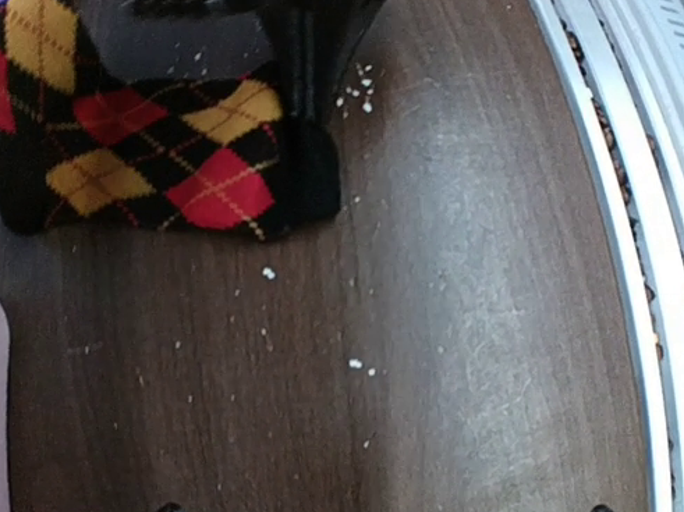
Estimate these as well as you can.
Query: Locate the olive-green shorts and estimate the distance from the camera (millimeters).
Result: I can't tell, because I don't see any olive-green shorts.
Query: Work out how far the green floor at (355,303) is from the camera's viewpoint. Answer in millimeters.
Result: I don't see the green floor anywhere in the frame.
Query: Distance of the table at (481,366) from camera < 100 millimetres?
Result: Nope
